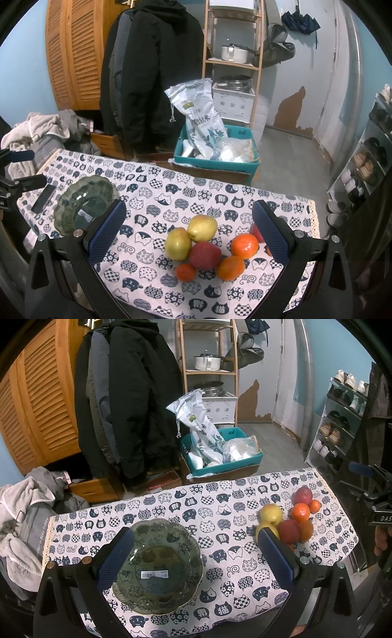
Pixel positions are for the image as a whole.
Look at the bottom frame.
Going straight from the spot at (308,506) to the cat-print tablecloth located at (220,589) covers 39.6 cm.
In camera coordinates, the cat-print tablecloth located at (220,589) has a depth of 26.7 cm.
The distance between the lens and the spot at (265,566) is 31.5 cm.
